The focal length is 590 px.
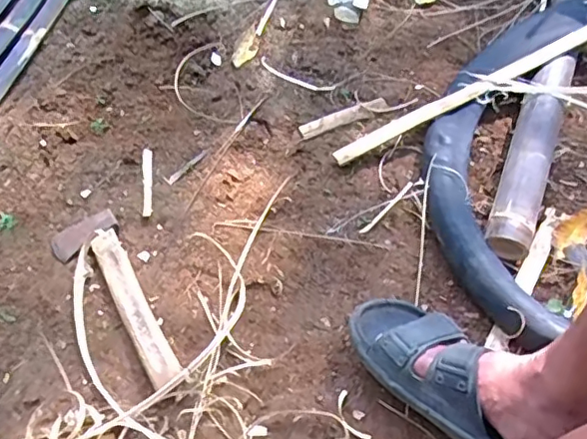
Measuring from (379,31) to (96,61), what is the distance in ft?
1.589

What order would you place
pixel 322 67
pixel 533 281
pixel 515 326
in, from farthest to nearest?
1. pixel 322 67
2. pixel 533 281
3. pixel 515 326

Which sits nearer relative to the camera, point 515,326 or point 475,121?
point 515,326

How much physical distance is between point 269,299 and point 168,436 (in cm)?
20.4

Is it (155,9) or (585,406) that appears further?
(155,9)

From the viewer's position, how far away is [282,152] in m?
0.887

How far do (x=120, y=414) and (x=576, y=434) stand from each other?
0.498 metres

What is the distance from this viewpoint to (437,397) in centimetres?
63.3

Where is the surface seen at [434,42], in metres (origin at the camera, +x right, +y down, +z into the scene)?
(0.237, -0.297, 0.981)

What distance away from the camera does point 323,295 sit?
0.762 meters

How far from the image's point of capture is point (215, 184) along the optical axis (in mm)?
848

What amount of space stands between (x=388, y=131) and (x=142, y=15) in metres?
0.495

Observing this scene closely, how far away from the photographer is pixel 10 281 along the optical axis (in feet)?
2.523

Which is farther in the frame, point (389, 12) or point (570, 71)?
point (389, 12)

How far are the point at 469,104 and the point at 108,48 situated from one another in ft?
1.964

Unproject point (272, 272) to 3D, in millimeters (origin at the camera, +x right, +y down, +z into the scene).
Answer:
(-29, 71, 780)

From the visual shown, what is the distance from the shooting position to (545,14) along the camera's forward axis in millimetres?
952

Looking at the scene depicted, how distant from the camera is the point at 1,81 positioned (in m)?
0.940

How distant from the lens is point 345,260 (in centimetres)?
78.9

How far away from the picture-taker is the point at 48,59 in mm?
975

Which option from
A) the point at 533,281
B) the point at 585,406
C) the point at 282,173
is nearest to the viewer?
the point at 585,406

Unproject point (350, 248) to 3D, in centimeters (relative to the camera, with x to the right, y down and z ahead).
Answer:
(7.8, 4.0, 79.6)

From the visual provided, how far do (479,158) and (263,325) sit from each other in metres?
0.412
